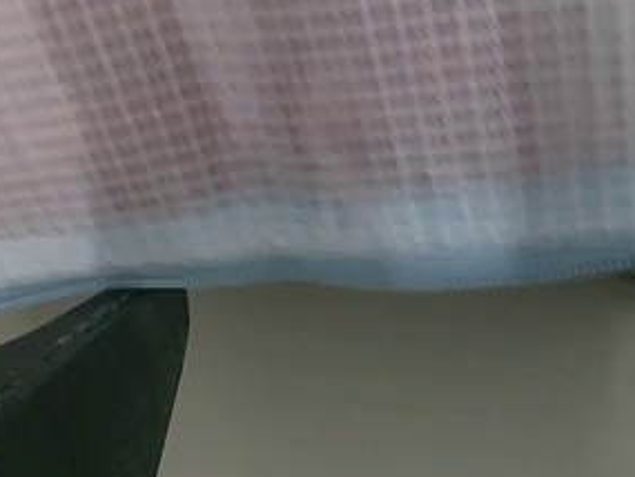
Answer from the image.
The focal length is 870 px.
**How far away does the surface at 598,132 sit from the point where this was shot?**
0.103 meters

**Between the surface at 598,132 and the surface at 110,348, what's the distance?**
0.070 meters

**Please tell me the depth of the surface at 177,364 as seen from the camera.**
0.152 meters

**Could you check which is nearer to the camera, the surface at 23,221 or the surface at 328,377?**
the surface at 23,221

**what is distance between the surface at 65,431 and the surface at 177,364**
0.045 meters

